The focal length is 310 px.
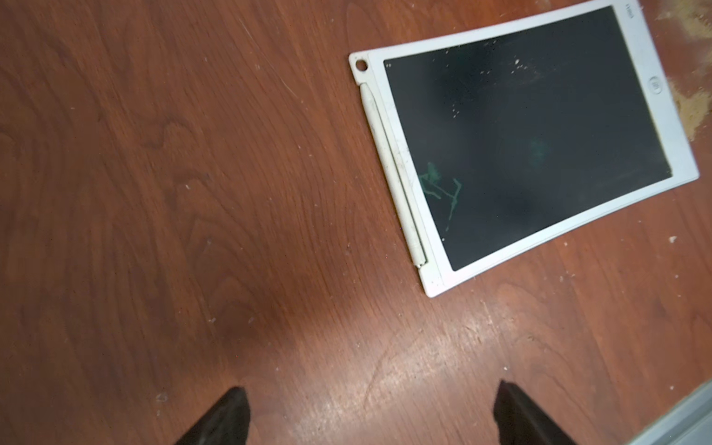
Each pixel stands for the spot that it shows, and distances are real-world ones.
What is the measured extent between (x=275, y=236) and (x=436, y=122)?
128mm

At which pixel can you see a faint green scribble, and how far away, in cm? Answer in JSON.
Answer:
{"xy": [434, 189], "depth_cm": 20.8}

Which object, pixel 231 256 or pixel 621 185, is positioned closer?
pixel 231 256

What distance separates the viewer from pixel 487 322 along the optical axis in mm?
208

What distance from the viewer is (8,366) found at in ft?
0.567

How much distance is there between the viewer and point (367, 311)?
0.198 metres

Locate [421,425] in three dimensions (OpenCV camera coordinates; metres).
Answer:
(0.042, 0.120, 0.197)

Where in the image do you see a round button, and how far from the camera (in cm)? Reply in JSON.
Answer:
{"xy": [655, 85], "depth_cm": 24.1}

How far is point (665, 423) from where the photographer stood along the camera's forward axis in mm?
220

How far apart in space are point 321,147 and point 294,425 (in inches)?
6.19

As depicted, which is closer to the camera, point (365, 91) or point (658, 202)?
point (365, 91)

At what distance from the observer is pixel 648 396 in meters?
0.220

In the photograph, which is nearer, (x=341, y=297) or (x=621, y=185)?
(x=341, y=297)

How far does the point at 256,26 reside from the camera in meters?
0.203

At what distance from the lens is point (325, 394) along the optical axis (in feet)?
0.627

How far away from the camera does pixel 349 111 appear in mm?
207

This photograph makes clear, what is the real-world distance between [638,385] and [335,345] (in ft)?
0.742

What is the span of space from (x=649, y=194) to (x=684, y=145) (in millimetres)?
55

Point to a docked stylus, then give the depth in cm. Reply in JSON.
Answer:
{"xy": [392, 173], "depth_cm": 20.4}

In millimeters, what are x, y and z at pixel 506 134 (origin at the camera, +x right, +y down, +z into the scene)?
(109, -59, 219)
